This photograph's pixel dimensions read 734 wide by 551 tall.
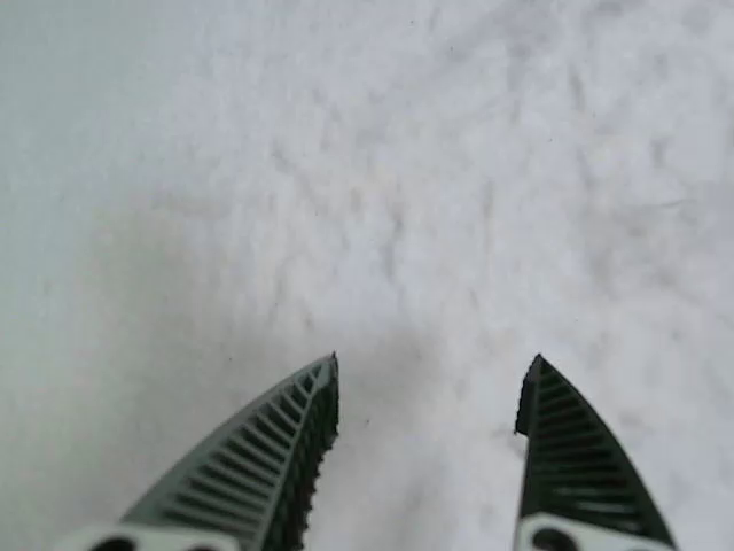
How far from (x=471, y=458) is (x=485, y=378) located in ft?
0.080

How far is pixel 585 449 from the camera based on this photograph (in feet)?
0.291

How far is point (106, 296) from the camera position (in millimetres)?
201

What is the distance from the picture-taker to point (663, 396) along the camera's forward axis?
0.495ft

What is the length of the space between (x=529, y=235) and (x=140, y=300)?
0.143 meters

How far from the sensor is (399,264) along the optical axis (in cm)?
17.8

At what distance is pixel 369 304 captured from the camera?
0.177 meters

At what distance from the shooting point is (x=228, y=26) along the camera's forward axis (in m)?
0.219

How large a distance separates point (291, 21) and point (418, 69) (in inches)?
2.34

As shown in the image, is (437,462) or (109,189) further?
(109,189)

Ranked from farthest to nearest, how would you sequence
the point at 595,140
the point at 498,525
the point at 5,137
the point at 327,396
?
the point at 5,137 > the point at 595,140 > the point at 498,525 > the point at 327,396

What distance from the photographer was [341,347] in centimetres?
17.5

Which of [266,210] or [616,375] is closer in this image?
[616,375]

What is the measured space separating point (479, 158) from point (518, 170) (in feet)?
0.046

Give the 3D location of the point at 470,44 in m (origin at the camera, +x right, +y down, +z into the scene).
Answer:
(0.038, -0.086, 0.192)

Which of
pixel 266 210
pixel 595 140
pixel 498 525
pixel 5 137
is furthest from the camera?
pixel 5 137

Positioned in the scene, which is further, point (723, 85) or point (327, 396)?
point (723, 85)

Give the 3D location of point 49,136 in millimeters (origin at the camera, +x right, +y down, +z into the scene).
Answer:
(-138, -61, 227)

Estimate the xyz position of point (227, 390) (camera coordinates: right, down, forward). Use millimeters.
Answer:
(-48, 40, 181)

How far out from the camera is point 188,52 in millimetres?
221

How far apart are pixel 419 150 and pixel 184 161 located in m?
0.094

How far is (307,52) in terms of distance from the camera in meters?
0.207

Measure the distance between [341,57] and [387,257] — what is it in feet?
0.276
